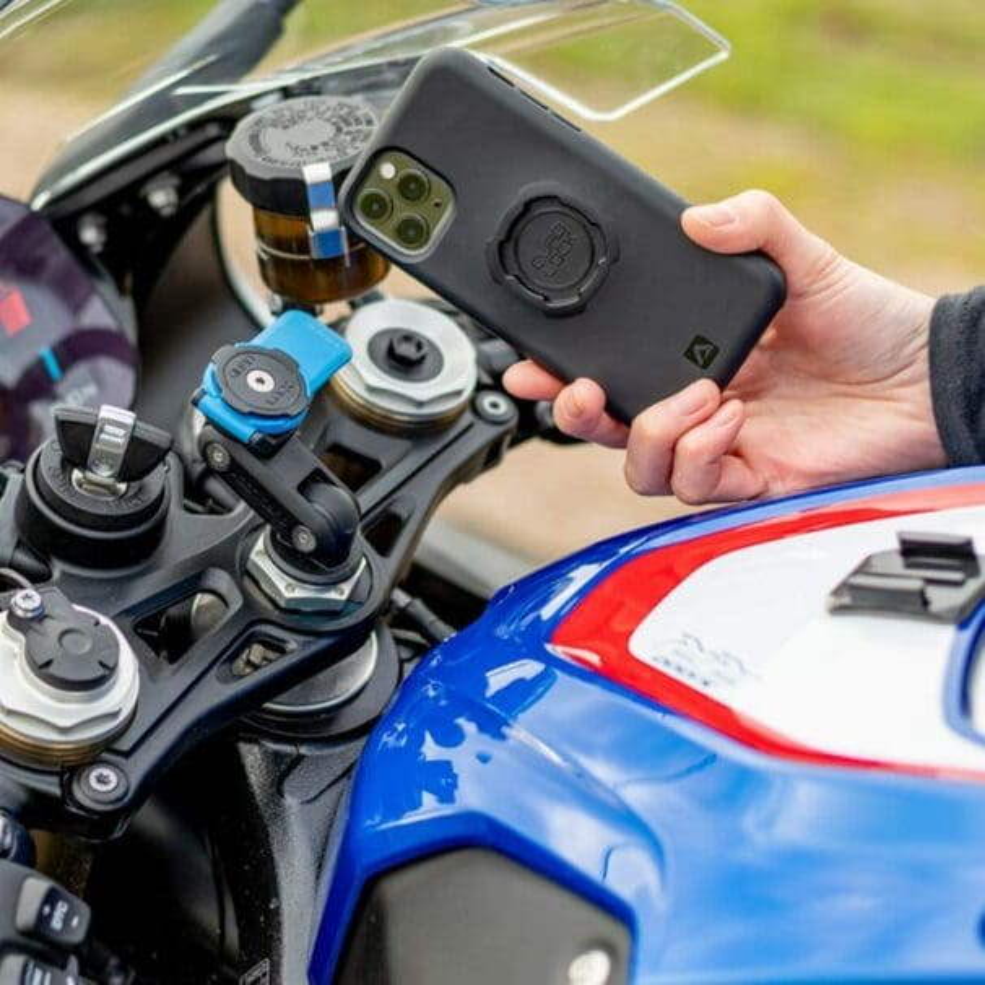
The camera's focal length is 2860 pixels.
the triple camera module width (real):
34 mm.
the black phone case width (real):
74 mm.
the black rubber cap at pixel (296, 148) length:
55 mm.
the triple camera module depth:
982 mm.
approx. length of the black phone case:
149 mm.
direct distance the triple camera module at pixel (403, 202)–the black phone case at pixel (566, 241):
58 mm.
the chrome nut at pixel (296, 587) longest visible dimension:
34 mm.
